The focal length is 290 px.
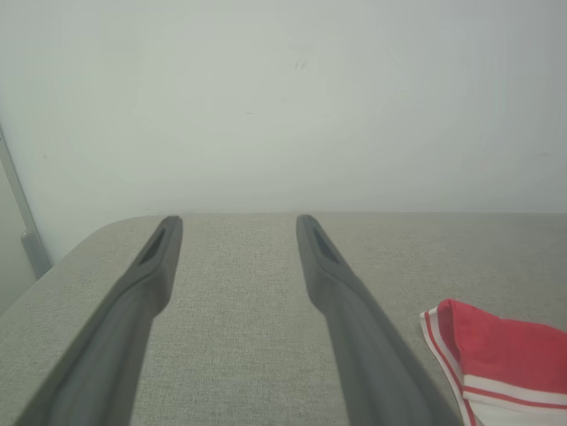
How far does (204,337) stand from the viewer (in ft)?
0.894

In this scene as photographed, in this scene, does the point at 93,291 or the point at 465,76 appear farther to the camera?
the point at 465,76

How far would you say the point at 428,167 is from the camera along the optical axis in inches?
26.46

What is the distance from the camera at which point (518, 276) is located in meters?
0.364

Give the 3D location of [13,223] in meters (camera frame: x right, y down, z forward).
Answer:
(-0.681, 0.029, 0.649)

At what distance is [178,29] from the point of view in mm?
536

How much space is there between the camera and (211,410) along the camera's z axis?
0.218 meters

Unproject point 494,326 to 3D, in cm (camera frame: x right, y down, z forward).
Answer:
(18.4, 9.9, 27.1)

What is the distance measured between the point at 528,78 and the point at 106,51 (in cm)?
85.4

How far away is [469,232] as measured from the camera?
0.458 meters

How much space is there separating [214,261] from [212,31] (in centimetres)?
45.4

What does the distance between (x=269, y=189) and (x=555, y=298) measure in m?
0.501

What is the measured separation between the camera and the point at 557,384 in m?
0.237

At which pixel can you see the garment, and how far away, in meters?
[517, 361], 0.251 meters

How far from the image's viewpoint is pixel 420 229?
46.5cm

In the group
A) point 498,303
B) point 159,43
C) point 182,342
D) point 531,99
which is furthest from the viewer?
point 531,99

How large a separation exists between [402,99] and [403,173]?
15.9 cm

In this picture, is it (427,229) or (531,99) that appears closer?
(427,229)
